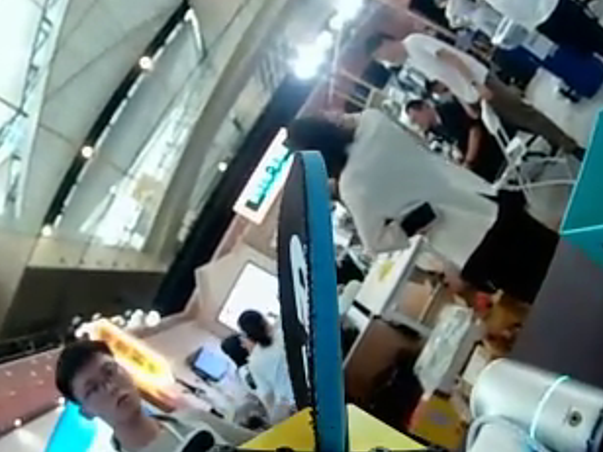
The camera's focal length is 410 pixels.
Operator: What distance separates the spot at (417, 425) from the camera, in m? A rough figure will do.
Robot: roughly 1.8m
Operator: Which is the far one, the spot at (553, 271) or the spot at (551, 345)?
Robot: the spot at (553, 271)
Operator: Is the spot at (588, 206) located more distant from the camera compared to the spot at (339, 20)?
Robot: nope
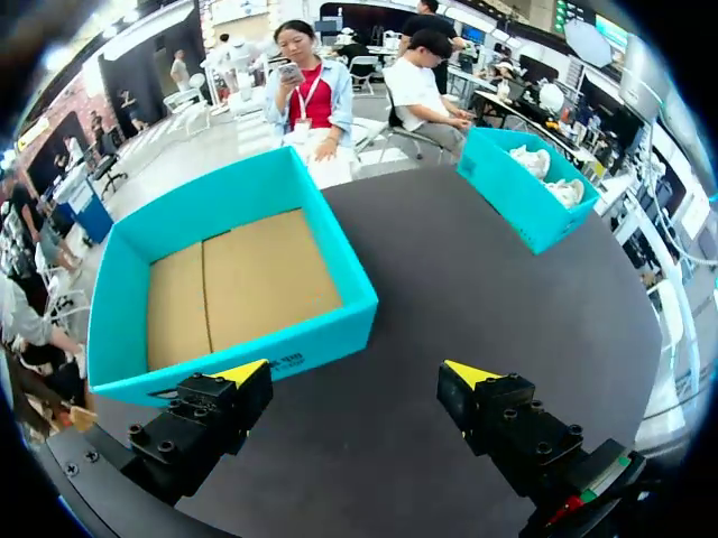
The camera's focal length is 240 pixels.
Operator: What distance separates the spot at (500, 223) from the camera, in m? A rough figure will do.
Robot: roughly 0.5m
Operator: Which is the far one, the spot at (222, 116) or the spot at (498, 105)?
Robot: the spot at (222, 116)
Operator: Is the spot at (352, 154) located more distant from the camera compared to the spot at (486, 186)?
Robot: yep
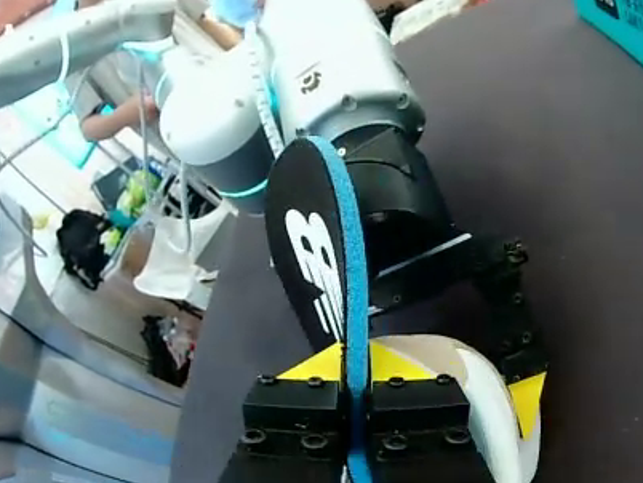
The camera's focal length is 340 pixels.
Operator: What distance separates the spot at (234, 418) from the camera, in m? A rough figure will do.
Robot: roughly 0.3m
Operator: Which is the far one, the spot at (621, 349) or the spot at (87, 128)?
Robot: the spot at (87, 128)
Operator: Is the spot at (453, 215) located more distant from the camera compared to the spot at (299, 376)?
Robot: yep
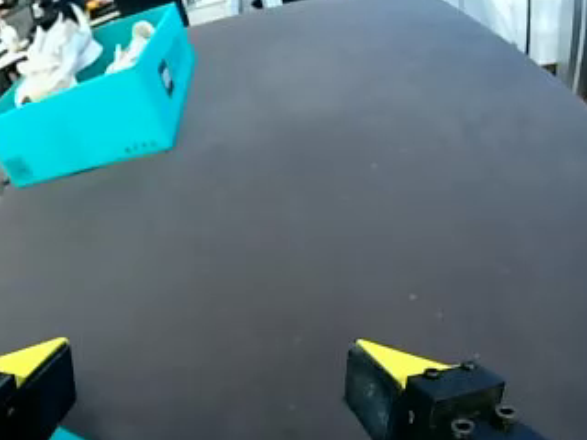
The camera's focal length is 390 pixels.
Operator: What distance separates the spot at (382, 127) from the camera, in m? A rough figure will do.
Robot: roughly 0.5m
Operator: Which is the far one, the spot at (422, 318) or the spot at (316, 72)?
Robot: the spot at (316, 72)
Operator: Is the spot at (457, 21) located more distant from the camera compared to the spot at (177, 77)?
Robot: yep
